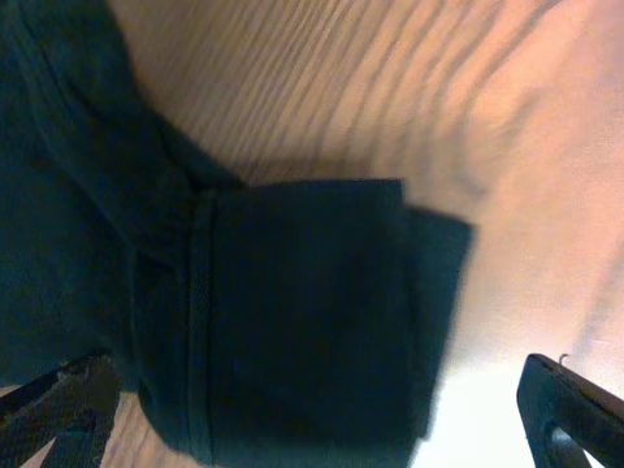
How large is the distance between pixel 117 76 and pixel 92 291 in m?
0.083

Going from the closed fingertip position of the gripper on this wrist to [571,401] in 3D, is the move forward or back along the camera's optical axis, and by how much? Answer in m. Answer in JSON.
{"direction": "back", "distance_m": 0.020}

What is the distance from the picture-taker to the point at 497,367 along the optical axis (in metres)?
0.141

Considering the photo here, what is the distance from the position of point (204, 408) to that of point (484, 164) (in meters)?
0.126

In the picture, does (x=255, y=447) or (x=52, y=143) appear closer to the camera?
(x=255, y=447)

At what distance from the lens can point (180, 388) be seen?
14.1 centimetres

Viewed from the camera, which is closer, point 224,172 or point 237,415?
point 237,415

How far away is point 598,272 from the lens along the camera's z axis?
14.2 centimetres

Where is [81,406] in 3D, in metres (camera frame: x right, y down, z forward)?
(-0.044, 0.033, 0.080)

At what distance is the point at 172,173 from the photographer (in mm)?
156

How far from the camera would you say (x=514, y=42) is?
152mm

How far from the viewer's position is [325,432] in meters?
0.134

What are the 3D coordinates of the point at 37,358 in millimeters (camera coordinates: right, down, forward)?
(-101, 46, 156)

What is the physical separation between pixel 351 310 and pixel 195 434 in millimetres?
65

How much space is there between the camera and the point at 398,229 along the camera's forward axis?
0.143m

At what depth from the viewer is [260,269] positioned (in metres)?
0.143

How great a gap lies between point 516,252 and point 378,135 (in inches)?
2.50

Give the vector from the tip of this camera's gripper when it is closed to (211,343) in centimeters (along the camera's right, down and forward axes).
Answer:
(-3.5, 0.2, 4.6)

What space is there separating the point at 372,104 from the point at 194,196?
0.241ft

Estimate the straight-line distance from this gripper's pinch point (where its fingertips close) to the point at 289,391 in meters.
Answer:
0.046

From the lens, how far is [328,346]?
0.137 m

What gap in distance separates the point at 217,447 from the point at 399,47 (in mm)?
153

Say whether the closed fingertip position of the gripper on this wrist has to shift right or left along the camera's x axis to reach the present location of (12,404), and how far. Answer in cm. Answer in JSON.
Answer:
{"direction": "left", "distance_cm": 5.1}

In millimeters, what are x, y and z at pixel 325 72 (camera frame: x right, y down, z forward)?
(5, -61, 157)

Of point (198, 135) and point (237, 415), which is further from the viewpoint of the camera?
point (198, 135)
